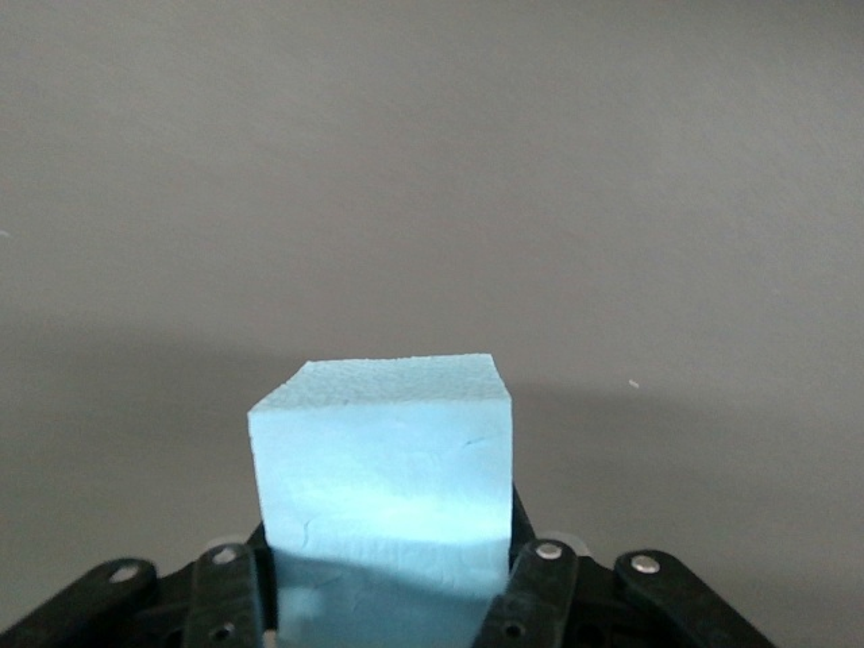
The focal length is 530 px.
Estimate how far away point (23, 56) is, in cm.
31.6
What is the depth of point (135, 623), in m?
0.101
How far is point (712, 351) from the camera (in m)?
0.352
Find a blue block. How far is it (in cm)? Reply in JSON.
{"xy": [385, 455], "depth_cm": 11.5}
